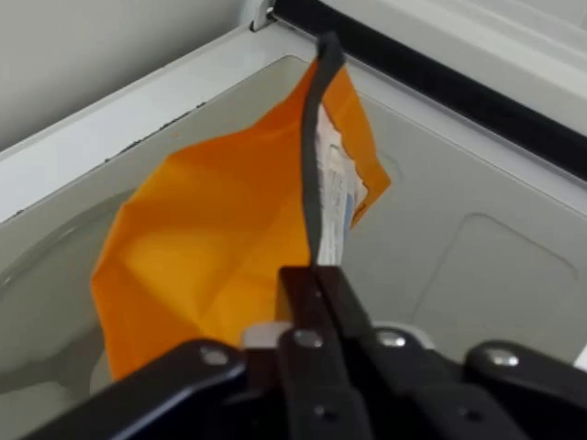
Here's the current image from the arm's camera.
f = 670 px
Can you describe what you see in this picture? A crumpled orange packet with a dark strip along one edge is at the tips of a black gripper, above a pale grey and white surface.
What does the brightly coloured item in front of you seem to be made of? Probably paper
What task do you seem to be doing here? Picking up or placing a packet
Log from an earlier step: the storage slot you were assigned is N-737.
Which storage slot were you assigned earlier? The storage slot you were assigned is N-737.
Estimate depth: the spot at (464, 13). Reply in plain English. The spot at (464, 13) appears at a camera distance of 37.3 cm.
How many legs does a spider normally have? Eight legs
